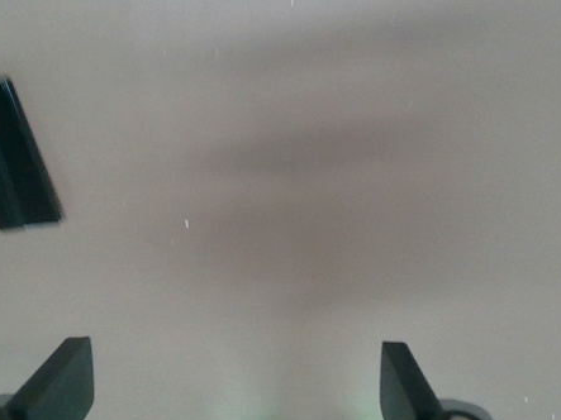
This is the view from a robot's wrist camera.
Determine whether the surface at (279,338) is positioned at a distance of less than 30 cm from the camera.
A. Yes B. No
B.

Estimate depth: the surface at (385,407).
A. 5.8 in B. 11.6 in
A.

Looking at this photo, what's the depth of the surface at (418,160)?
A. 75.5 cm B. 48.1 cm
B.

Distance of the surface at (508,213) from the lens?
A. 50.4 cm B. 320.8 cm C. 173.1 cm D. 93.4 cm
A.

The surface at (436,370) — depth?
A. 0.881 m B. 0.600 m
B.

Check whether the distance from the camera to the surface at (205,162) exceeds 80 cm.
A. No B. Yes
A.

